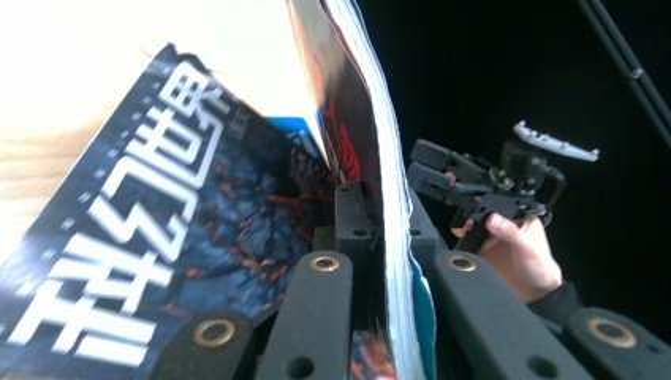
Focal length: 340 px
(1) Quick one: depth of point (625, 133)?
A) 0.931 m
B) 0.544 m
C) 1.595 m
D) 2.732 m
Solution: A) 0.931 m
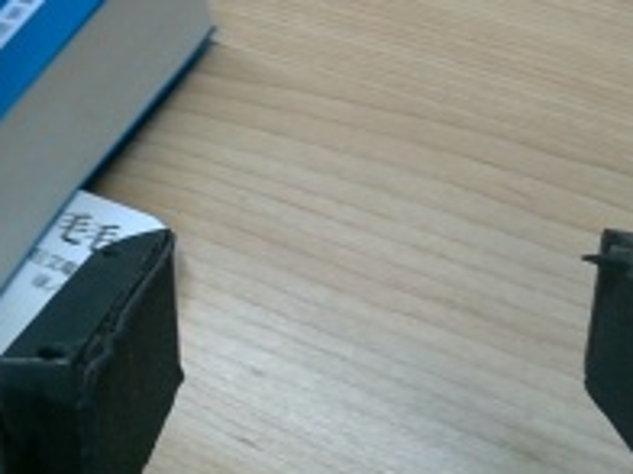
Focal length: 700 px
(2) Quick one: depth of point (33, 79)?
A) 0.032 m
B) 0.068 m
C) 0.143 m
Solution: C) 0.143 m
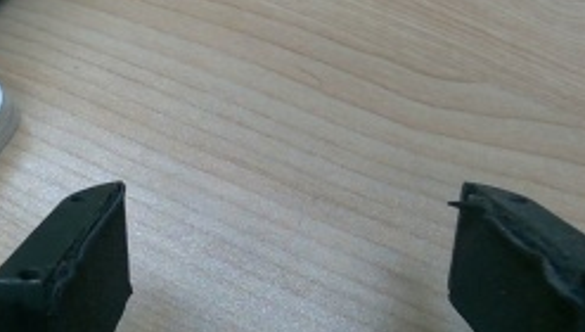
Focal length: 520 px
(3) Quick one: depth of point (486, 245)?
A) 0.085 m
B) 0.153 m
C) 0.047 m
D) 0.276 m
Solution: A) 0.085 m
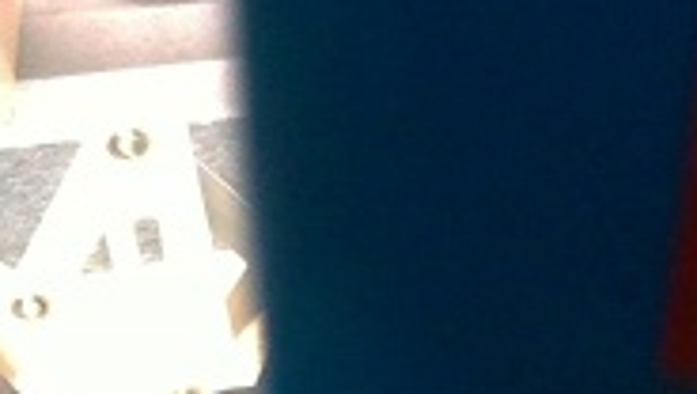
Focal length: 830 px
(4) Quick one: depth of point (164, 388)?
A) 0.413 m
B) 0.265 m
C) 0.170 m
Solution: B) 0.265 m
